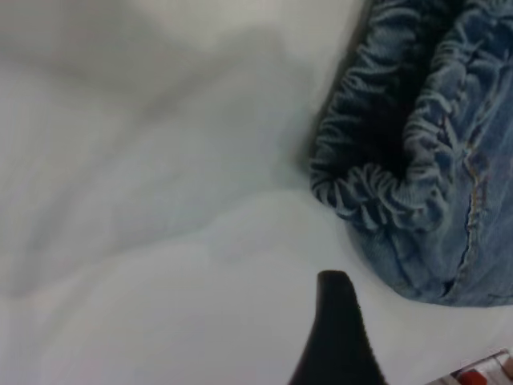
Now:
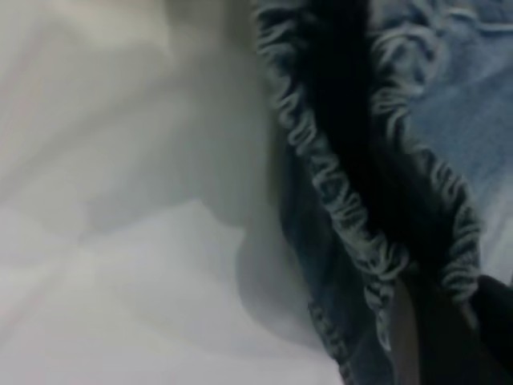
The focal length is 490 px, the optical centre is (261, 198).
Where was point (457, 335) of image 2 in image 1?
on the gripper
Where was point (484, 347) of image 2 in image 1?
on the gripper
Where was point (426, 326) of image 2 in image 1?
on the gripper
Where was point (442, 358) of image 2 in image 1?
on the gripper
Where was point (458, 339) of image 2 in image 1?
on the gripper
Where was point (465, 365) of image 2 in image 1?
on the gripper
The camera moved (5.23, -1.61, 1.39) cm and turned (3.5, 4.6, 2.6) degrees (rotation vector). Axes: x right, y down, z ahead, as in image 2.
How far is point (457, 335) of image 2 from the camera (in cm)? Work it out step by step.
In image 1: it moves with the camera, so can't triangulate
Depth ≈ 9.6 cm
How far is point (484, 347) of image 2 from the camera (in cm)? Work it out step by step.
In image 1: it moves with the camera, so can't triangulate
Depth ≈ 9.6 cm
